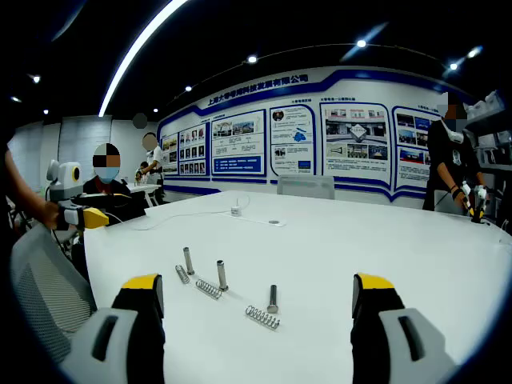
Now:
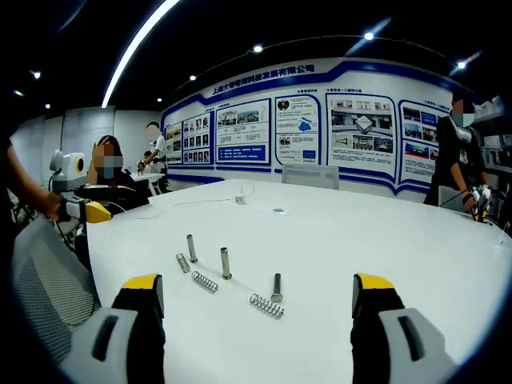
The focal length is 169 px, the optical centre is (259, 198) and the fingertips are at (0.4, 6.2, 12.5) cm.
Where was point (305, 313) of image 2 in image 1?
[300, 323]
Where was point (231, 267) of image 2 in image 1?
[227, 280]
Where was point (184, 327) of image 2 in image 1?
[182, 337]
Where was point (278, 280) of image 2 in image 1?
[274, 291]
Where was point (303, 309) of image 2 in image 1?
[300, 318]
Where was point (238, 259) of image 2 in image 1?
[233, 272]
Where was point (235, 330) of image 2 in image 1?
[232, 340]
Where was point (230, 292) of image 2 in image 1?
[227, 303]
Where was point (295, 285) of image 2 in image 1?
[291, 296]
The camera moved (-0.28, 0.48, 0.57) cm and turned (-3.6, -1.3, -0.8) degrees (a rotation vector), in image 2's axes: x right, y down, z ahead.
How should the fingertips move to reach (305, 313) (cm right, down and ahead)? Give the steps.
In image 1: (300, 323)
Lens distortion: too large to triangulate
Depth by eye ~ 18.6 cm
Right of the camera ~ 6.3 cm
Down from the camera ~ 15.7 cm
From the fingertips = (right, down, depth) - fingertips = (6.3, 15.7, 18.6) - (0.4, 6.2, 12.5) = (5.9, 9.5, 6.1) cm
Between the fingers? no
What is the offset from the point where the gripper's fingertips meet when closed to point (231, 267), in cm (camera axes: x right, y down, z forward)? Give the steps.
In image 1: (227, 280)
Lens distortion: small
Without the rotation = (227, 280) rotated by (3.6, 1.3, 0.8) degrees = (231, 267)
Parallax in x = 231 - 231 = 0 px, too small to triangulate
Depth by eye ~ 29.3 cm
Right of the camera ~ -5.1 cm
Down from the camera ~ 12.9 cm
From the fingertips = (right, down, depth) - fingertips = (-5.1, 12.9, 29.3) - (0.4, 6.2, 12.5) = (-5.5, 6.7, 16.8) cm
Between the fingers? no
